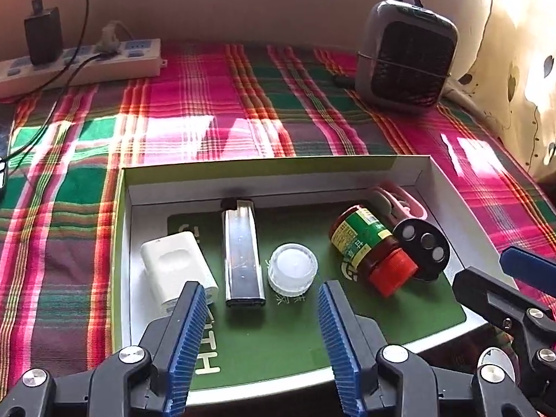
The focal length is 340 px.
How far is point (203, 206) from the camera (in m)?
0.233
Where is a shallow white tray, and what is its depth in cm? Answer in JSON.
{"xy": [260, 166], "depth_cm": 22.8}
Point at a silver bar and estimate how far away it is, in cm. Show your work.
Pixel: (241, 256)
Edge pixels: (224, 253), (257, 252)
Span in pixels = √((257 - 224)² + (253 - 252)²) = 33 px
Real span ≈ 2.0 cm
Distance = focal length × real span / span in pixels = 340 × 2.0 / 33 = 20.6 cm
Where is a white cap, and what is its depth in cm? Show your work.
Pixel: (291, 268)
Edge pixels: (279, 296), (302, 246)
Span in pixels = √((302 - 279)² + (296 - 246)²) = 55 px
Real span ≈ 3.2 cm
Distance = focal length × real span / span in pixels = 340 × 3.2 / 55 = 19.8 cm
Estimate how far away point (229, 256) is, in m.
0.197
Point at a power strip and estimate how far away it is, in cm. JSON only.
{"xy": [117, 67], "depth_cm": 35.0}
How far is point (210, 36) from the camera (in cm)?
47.0
